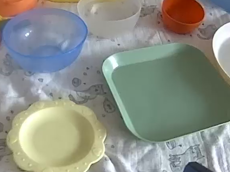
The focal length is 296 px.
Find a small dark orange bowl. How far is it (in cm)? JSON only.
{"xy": [181, 18], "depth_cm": 43.2}
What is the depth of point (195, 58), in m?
0.38
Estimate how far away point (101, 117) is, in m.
0.32
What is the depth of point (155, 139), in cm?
29.7
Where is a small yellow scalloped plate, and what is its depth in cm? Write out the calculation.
Position in the image: (56, 138)
Endpoints: (6, 143), (106, 135)
Apparent span = √((106 − 6)² + (143 − 135)²) = 100 px
Actual span ≈ 10.0 cm
Distance from the camera = focal length × actual span ÷ apparent span = 296 × 10.0 ÷ 100 = 29.6 cm
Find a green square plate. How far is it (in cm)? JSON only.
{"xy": [170, 91], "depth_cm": 34.1}
